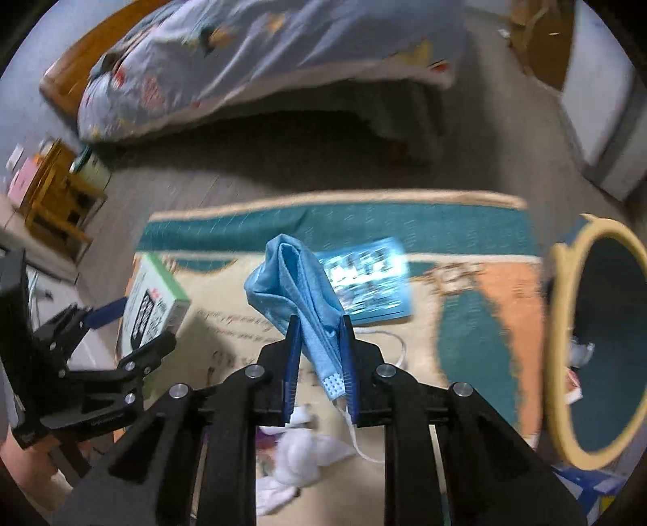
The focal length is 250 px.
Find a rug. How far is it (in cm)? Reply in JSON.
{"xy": [485, 316], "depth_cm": 16.7}
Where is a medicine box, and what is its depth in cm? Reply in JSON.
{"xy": [156, 300], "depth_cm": 16.2}
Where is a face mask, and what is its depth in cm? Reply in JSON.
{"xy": [291, 279], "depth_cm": 11.2}
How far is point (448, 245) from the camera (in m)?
0.196
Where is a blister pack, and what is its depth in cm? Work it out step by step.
Location: (372, 279)
Edges: (359, 245), (376, 323)
Span in the image = √((376 − 359)² + (323 − 245)²) = 80 px
Physical span ≈ 6.8 cm
Distance from the camera = focal length × physical span / span in the image = 250 × 6.8 / 80 = 21.2 cm
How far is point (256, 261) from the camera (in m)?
0.245
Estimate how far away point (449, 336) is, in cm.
17.2
